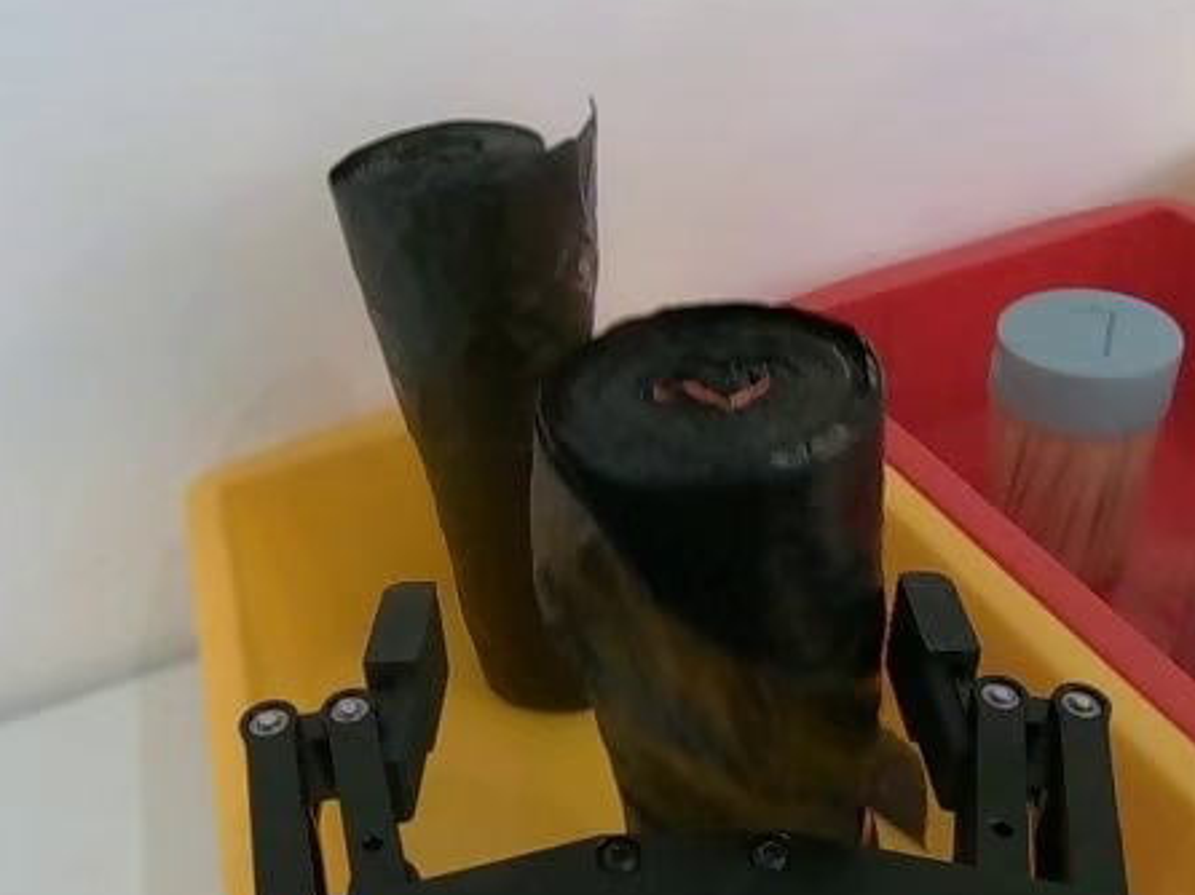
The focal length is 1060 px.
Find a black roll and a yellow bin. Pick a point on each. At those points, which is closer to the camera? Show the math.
Black roll: at (708, 464), depth ≈ 13.0 cm
Yellow bin: at (304, 531), depth ≈ 32.7 cm
Depths: 13.0 < 32.7
Closer: black roll
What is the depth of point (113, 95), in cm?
26.9
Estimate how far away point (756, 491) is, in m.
0.128
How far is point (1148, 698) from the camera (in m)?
0.213
